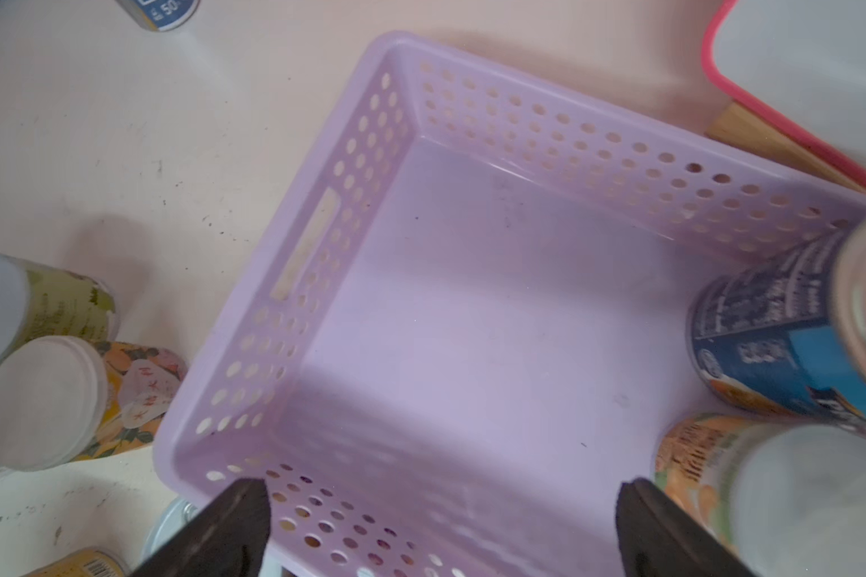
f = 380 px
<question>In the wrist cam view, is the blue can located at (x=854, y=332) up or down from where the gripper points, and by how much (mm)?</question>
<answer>up 10 mm</answer>
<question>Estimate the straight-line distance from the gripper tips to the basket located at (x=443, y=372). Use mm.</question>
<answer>roughly 166 mm</answer>
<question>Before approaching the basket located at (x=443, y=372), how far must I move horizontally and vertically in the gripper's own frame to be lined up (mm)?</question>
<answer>left 7 mm, then down 79 mm</answer>
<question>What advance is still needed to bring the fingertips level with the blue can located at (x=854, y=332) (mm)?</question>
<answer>roughly 58 mm</answer>
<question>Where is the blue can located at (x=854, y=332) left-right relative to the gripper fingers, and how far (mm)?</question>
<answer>right 150 mm</answer>
